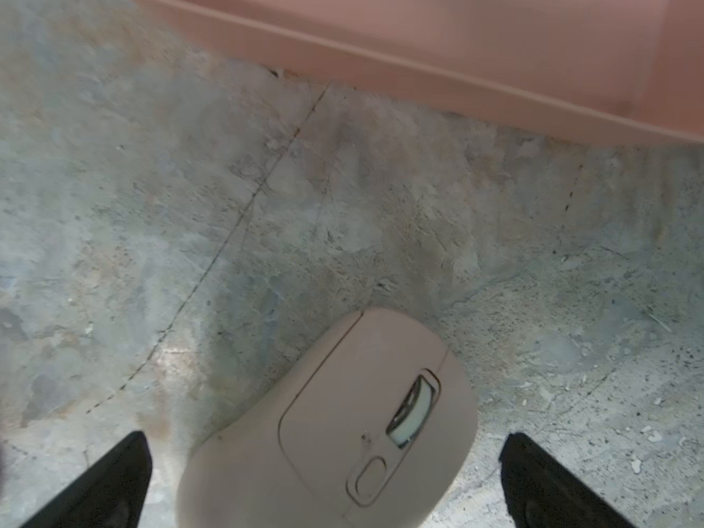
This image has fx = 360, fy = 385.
Which way is the pink tray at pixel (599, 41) from the gripper, left or right?
A: left
B: right
B
the move, not forward, that aims the claw at the white mouse at pixel (314, 485)?
0.1 centimetres to the left / 1.0 centimetres down.
What distance along the pointing axis separates the jaws from the pink tray?
A: 8.1 centimetres
B: 14.4 centimetres
A
